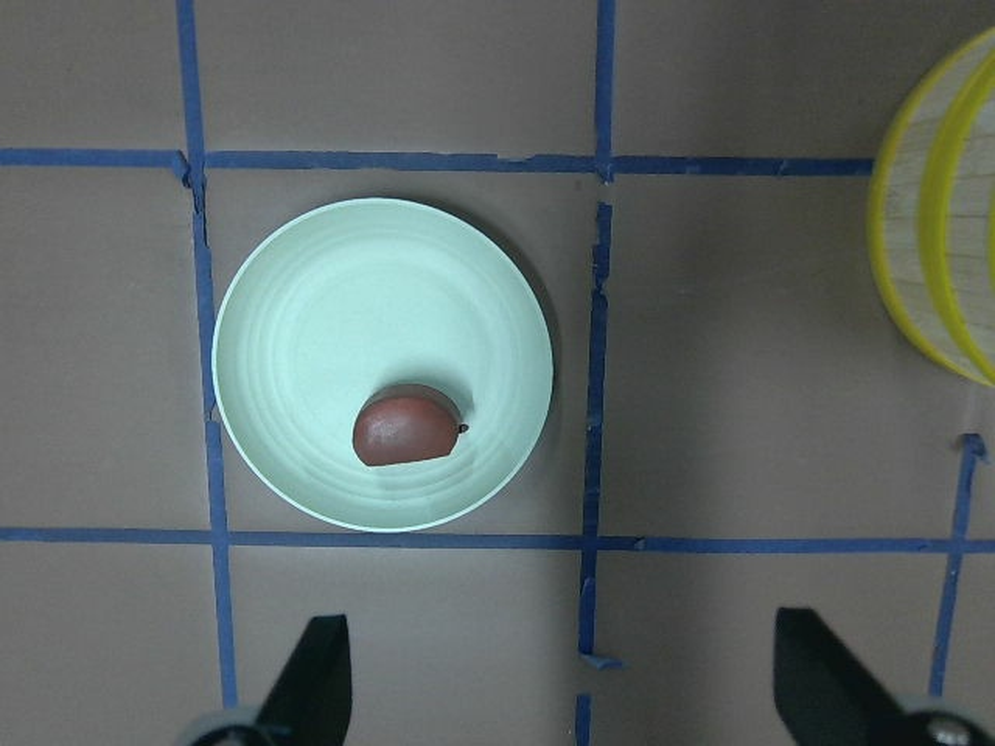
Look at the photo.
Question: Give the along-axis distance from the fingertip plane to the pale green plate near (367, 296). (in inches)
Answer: Roughly 11.3 inches

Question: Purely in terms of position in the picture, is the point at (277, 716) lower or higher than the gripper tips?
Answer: Lower

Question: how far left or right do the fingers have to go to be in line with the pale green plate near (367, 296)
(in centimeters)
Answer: Left 9.6 centimeters

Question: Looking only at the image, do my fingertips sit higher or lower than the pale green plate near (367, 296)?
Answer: Lower

